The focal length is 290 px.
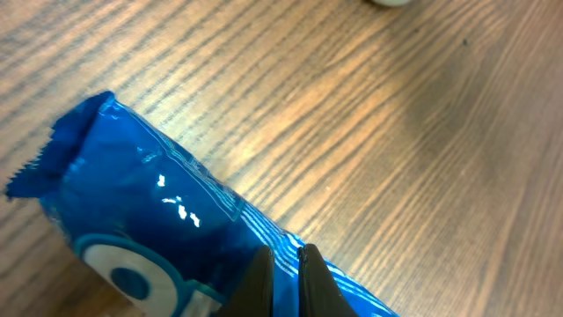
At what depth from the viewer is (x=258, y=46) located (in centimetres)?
14.4

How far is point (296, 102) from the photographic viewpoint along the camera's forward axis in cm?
14.8

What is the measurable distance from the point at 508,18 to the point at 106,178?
0.989ft

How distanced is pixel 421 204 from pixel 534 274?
11.5cm

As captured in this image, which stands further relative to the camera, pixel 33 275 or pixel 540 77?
pixel 540 77

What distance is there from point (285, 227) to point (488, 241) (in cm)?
14.8

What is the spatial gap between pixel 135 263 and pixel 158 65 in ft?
0.279

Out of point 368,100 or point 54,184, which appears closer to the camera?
point 54,184

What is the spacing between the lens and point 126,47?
0.121m

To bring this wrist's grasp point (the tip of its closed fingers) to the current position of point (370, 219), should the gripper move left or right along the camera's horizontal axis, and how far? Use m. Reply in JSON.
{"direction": "right", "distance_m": 0.049}

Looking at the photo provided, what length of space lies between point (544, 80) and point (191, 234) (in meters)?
0.303

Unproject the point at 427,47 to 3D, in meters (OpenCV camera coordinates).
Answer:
(0.097, -0.074, 0.190)

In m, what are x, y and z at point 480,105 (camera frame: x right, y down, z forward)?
(0.142, -0.039, 0.203)

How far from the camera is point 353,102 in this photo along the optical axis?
0.529 feet

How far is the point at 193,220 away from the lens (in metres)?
0.084

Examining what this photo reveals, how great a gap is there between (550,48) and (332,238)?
267mm

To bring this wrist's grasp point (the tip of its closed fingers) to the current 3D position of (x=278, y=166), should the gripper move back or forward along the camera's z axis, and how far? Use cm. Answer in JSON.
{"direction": "forward", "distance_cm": 4.4}

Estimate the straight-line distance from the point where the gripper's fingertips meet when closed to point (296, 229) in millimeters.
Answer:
45

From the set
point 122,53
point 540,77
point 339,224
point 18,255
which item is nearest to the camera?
point 18,255

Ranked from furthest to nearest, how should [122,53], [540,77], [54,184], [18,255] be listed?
[540,77]
[122,53]
[18,255]
[54,184]

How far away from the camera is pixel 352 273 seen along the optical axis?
148 millimetres

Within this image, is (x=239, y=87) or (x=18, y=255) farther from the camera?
(x=239, y=87)

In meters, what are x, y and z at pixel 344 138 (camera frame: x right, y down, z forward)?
(0.034, -0.011, 0.156)

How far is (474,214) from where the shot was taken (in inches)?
7.37

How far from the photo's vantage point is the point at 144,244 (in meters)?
0.079

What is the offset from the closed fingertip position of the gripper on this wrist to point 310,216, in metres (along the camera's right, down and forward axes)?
(0.015, -0.005, 0.048)

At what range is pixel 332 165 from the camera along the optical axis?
0.151 m
